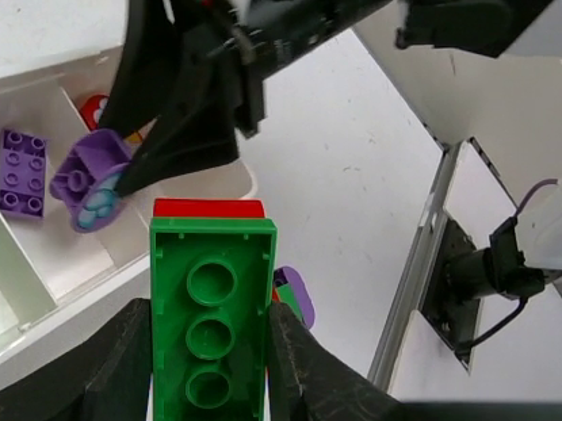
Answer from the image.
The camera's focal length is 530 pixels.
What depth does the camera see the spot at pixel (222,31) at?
26.6 centimeters
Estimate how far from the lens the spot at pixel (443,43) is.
31.8 centimeters
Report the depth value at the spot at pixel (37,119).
37.8 centimeters
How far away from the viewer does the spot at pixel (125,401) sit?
10.2 centimeters
